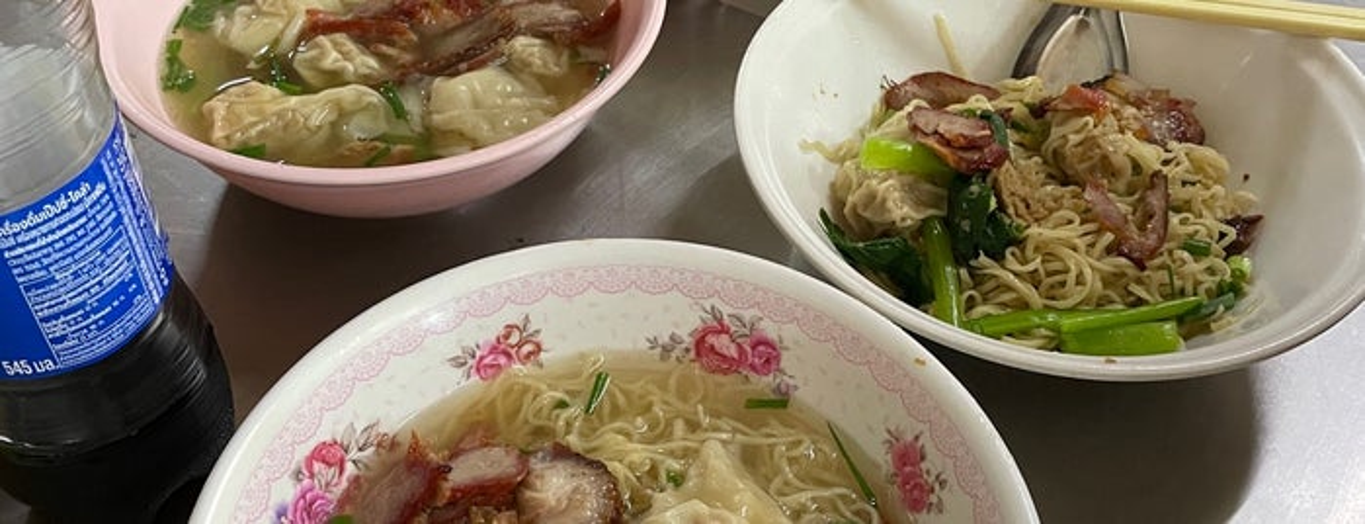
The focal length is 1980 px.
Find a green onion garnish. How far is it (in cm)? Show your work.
Location: (854, 468)
Edge pixels: (827, 423), (875, 505)
Size in pixels = √((875 - 827)² + (505 - 423)²) = 95 px
True size ≈ 2.4 cm
Depth = focal length × true size / size in pixels = 1980 × 2.4 / 95 = 50.0 cm
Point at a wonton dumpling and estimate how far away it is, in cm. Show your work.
Location: (295, 120)
Edge pixels: (207, 120), (393, 118)
Size in pixels = √((393 - 207)² + (120 - 118)²) = 186 px
True size ≈ 5.5 cm
Depth = focal length × true size / size in pixels = 1980 × 5.5 / 186 = 58.5 cm
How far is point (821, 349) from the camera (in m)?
0.495
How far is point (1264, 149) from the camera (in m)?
0.609
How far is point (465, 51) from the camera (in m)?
0.621
